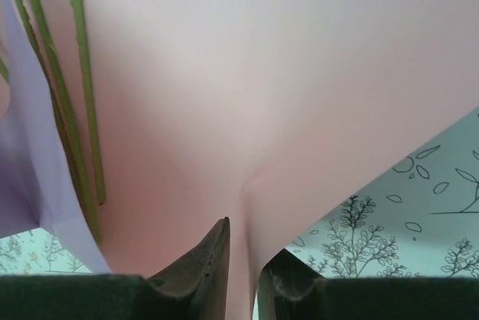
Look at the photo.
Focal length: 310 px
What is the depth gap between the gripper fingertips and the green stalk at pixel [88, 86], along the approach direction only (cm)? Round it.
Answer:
10 cm ahead.
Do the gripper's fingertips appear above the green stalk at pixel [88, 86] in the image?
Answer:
No.
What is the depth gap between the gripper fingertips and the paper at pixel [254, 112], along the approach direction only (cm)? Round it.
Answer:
5 cm ahead.
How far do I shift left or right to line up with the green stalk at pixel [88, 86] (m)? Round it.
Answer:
Close to 0.10 m left.
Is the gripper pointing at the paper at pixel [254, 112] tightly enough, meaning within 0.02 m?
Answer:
no
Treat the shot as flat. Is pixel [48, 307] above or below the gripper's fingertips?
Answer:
In the shot, pixel [48, 307] is below the gripper's fingertips.
